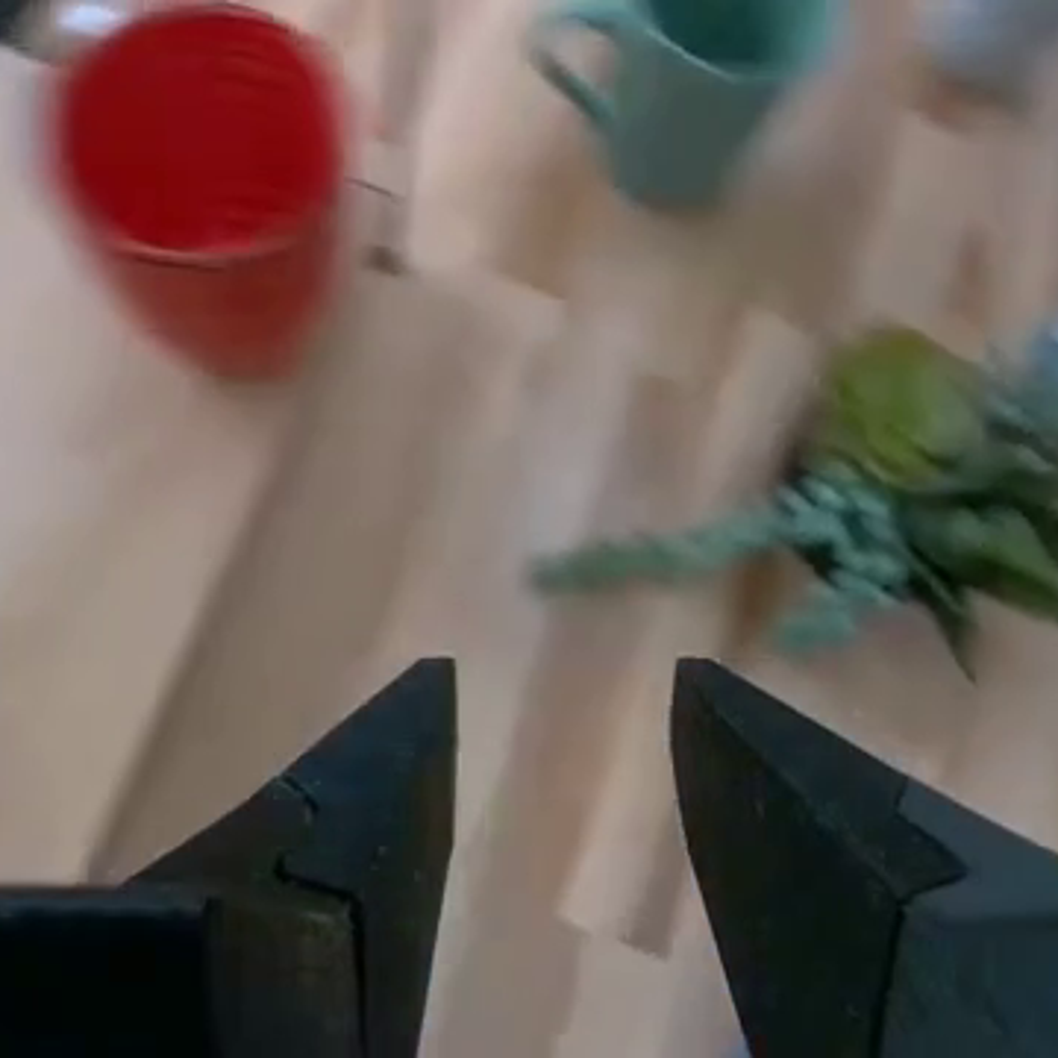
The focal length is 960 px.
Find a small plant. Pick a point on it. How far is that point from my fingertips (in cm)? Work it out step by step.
Where the fingertips would meet: pixel (579, 704), depth ≈ 11.0 cm
Small plant: pixel (918, 504), depth ≈ 33.4 cm
Ahead = object depth − fingertip depth = 33.4 − 11.0 = 22.4 cm
Right of the fingertips ≈ 14.0 cm
Down from the fingertips ≈ -3.1 cm
Distance = √(ahead² + right² + down²) = √(22.4² + 14.0² + (-3.1)²) = 26.6 cm
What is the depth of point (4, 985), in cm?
3.5
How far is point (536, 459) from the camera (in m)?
0.41
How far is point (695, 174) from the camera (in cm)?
42.2
